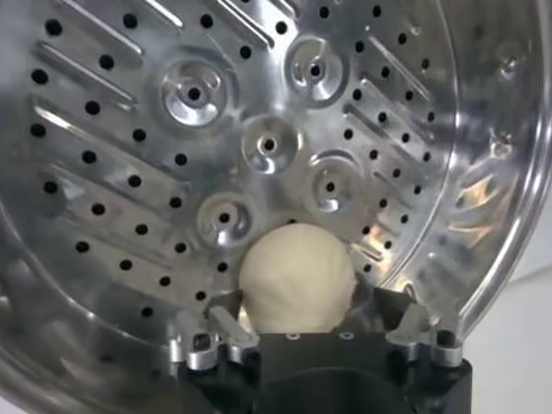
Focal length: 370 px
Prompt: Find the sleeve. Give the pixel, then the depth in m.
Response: This image doesn't seem to have a sleeve in it.

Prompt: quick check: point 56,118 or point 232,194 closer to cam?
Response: Point 56,118.

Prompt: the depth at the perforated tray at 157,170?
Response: About 0.21 m.

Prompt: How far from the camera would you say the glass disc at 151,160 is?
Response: I can't tell, because I don't see any glass disc.

